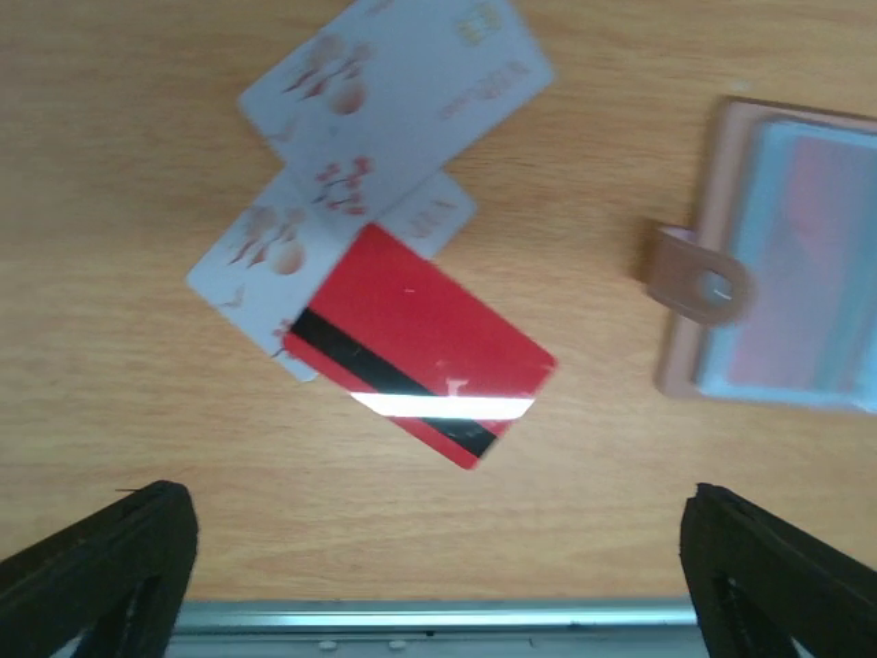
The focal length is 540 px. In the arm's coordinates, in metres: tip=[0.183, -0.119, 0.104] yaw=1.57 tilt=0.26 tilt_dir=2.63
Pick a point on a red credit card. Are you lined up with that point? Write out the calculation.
Red credit card: pixel (391, 329)
Spot straight below the gripper: (404, 359)
Gap right in the picture ≈ -0.004 m
Gap up in the picture ≈ 0.010 m
Picture right, in the arm's axes = (cos(yaw), sin(yaw)) = (cos(1.57), sin(1.57)) = (0.001, 1.000)
Picture up, in the arm's axes = (-sin(yaw), cos(yaw)) = (-1.000, 0.001)
Move = gap right × picture right + gap up × picture up = -0.004 × (0.001, 1.000) + 0.010 × (-1.000, 0.001) = (-0.010, -0.004) m
Target = tip + move = (0.183, -0.119) + (-0.010, -0.004) = (0.173, -0.123) m
Length of the move = √((-0.010)² + (-0.004)²) = 0.011 m
Lined up (within 0.02 m)? 0.011 < 0.02, so yes
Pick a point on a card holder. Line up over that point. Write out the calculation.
Card holder: pixel (769, 288)
Spot straight below the gripper: (404, 359)
Gap right in the picture ≈ 0.127 m
Gap up in the picture ≈ 0.025 m
Picture right, in the arm's axes = (cos(yaw), sin(yaw)) = (cos(1.57), sin(1.57)) = (0.001, 1.000)
Picture up, in the arm's axes = (-sin(yaw), cos(yaw)) = (-1.000, 0.001)
Move = gap right × picture right + gap up × picture up = 0.127 × (0.001, 1.000) + 0.025 × (-1.000, 0.001) = (-0.025, 0.127) m
Target = tip + move = (0.183, -0.119) + (-0.025, 0.127) = (0.158, 0.008) m
Length of the move = √((-0.025)² + 0.127²) = 0.129 m
Lined up before the move (within 0.02 m)? 0.129 ≥ 0.02, so no
